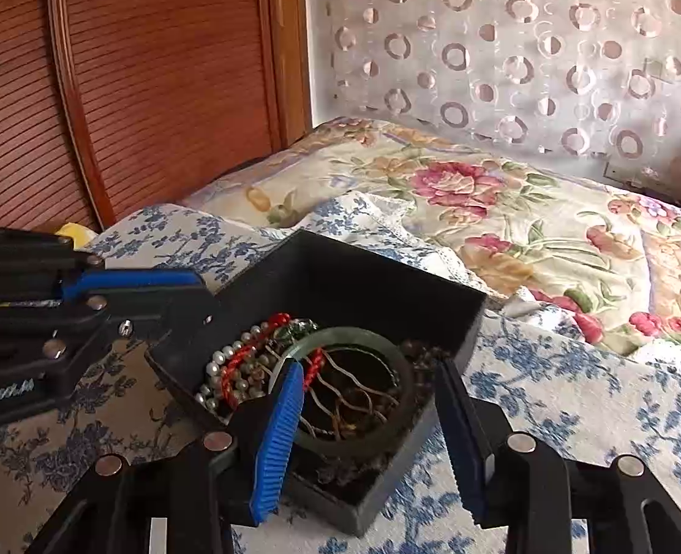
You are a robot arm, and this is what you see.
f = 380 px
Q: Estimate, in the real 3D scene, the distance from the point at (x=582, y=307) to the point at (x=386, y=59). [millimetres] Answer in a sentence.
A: The vector from the point at (x=582, y=307) to the point at (x=386, y=59) has a length of 1752 mm.
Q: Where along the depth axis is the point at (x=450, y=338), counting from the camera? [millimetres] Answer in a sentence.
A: The camera's distance to the point at (x=450, y=338) comes out to 205 mm.
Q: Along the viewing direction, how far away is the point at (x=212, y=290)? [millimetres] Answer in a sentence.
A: From the lens, the point at (x=212, y=290) is about 292 mm away.
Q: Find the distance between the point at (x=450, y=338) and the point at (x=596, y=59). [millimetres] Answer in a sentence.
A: The distance separating the point at (x=450, y=338) and the point at (x=596, y=59) is roughly 1842 mm.
